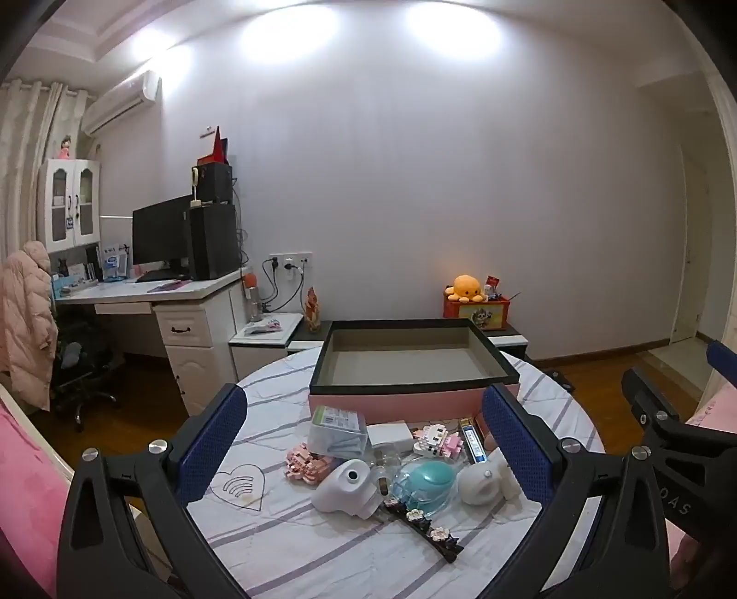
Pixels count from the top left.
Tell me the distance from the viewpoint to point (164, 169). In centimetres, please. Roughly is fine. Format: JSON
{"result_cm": 137}
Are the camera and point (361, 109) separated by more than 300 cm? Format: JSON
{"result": false}
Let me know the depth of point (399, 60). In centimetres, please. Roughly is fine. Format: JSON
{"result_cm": 117}
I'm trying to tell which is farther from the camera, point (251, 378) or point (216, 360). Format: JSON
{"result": "point (216, 360)"}
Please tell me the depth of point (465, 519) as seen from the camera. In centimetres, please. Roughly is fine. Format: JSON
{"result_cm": 19}
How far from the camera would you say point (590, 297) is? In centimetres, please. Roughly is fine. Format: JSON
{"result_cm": 152}
